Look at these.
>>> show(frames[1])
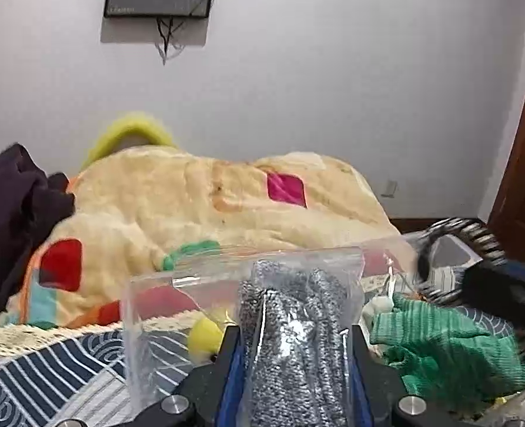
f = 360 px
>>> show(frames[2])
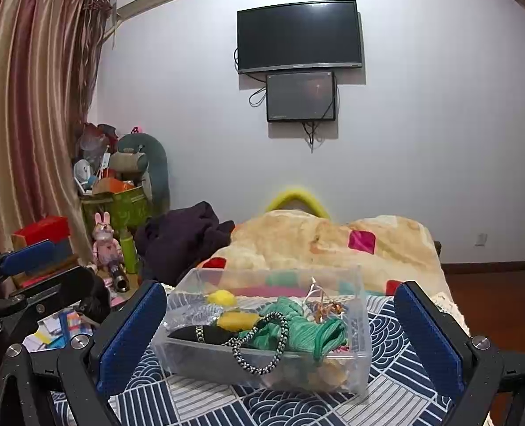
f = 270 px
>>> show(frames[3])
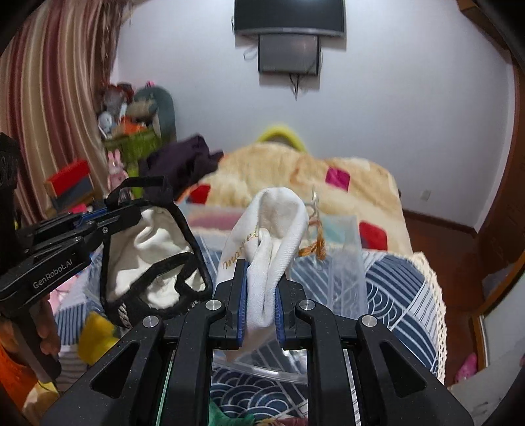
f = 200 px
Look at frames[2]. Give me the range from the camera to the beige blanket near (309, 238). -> 840 mm
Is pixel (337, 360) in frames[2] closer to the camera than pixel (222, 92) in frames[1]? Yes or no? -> Yes
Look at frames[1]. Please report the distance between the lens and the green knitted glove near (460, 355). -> 147 mm
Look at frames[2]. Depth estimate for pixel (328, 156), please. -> 1548 mm
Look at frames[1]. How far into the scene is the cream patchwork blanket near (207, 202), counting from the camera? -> 669 mm
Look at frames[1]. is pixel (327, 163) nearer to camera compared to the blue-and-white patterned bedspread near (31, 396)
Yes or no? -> No
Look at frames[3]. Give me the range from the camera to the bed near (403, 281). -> 185 mm
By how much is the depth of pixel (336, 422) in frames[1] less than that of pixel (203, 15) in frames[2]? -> 1396 mm
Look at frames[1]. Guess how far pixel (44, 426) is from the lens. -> 179 mm
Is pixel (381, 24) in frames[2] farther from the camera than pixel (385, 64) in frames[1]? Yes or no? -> No
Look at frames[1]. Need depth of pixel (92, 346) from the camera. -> 252 mm
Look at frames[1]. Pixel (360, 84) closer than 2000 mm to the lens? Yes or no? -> Yes
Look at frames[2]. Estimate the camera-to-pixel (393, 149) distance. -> 1422 mm
